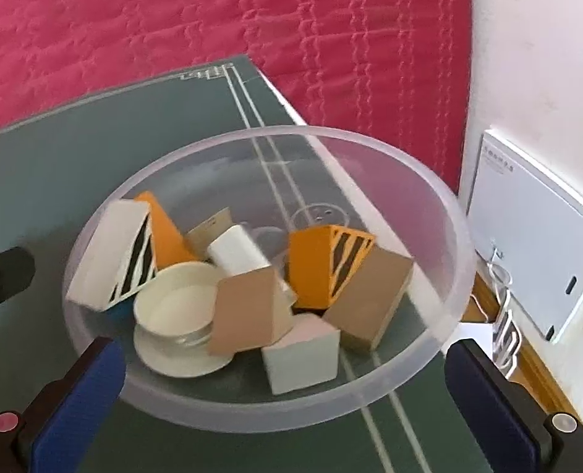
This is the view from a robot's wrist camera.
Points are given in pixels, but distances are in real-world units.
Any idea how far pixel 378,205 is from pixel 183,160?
Around 14.7 centimeters, point to point.
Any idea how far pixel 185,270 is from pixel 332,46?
Around 59.4 centimeters, point to point.
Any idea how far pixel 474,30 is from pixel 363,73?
Around 31.0 centimeters, point to point.
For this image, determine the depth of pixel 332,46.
Approximately 64.4 centimeters.
